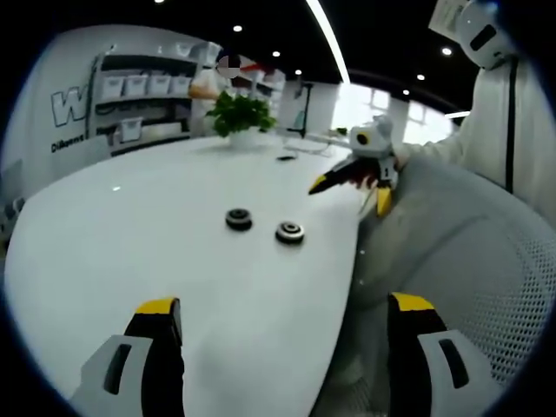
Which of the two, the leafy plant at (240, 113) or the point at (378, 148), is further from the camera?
leafy plant at (240, 113)

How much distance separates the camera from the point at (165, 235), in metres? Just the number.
0.240

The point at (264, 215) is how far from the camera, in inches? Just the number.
13.2

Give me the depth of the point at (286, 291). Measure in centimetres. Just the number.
19.3

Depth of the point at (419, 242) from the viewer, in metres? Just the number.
0.178

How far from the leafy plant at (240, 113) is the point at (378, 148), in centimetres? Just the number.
70.2

